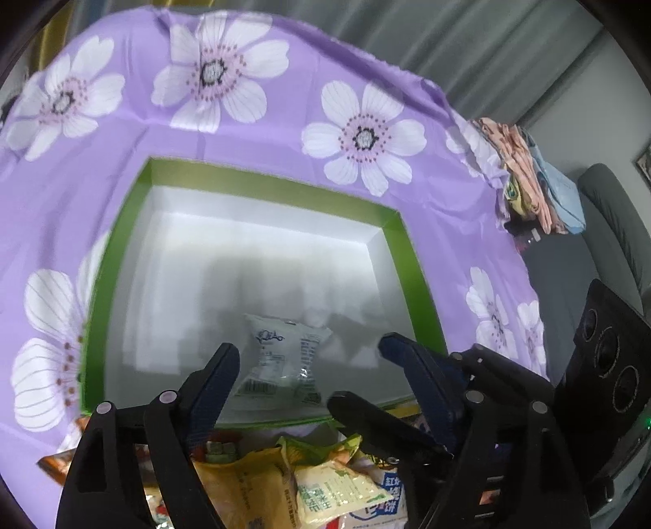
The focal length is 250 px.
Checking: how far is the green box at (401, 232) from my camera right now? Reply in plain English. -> The distance from the camera to the green box at (401, 232) is 10.6 inches.
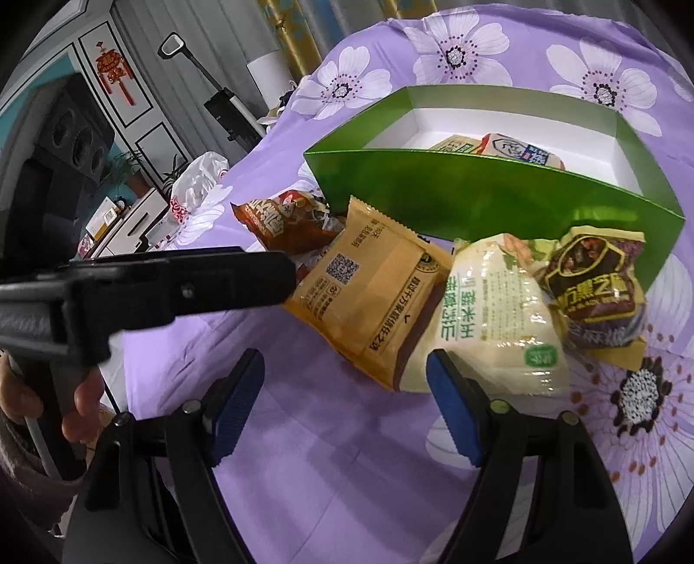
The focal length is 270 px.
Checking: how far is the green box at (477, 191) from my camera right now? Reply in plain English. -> The distance from the camera to the green box at (477, 191) is 5.2 inches.
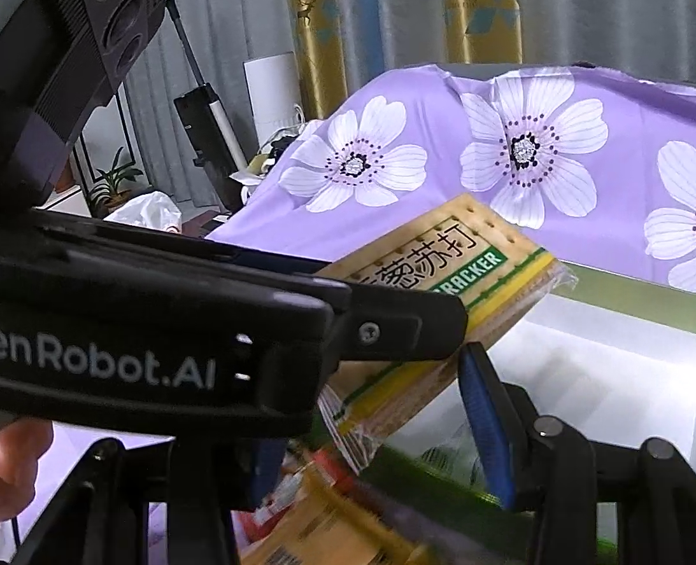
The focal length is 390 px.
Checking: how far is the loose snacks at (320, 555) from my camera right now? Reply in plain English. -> The distance from the camera to the loose snacks at (320, 555) is 6.2 inches.
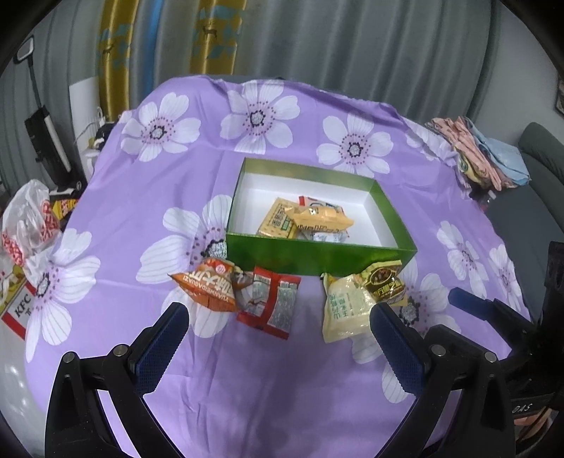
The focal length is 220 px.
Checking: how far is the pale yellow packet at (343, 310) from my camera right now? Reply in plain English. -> The distance from the camera to the pale yellow packet at (343, 310) is 9.8 inches.
